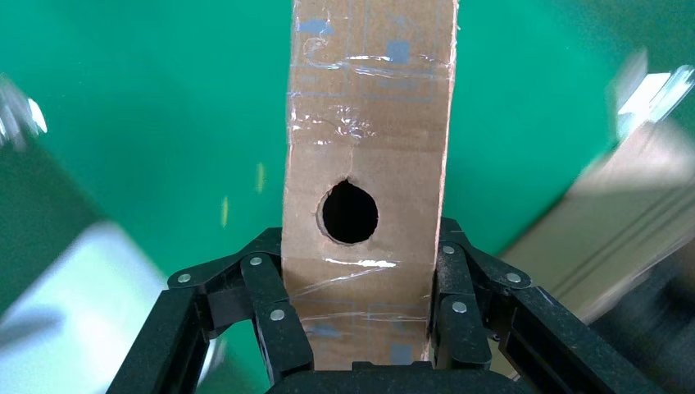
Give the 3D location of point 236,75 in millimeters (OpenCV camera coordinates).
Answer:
(-146, -162, 458)

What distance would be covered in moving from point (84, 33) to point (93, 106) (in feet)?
0.326

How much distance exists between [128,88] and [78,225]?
207mm

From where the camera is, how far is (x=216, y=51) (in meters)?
0.460

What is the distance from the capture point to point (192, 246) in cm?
47.8

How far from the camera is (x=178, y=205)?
47.8 cm

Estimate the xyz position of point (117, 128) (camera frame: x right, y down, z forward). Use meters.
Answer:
(-0.318, -0.099, 0.485)

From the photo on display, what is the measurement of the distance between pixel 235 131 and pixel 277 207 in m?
0.112

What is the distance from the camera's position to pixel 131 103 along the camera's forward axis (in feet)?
1.574

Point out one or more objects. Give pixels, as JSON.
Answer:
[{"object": "cardboard box", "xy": [367, 188]}]

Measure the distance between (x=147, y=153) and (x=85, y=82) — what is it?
134 millimetres

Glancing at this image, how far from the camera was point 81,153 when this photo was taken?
49.5 cm

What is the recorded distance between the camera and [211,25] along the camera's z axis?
45.9 centimetres

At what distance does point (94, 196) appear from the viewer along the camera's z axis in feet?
1.626

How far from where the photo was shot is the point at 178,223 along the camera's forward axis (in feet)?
1.572
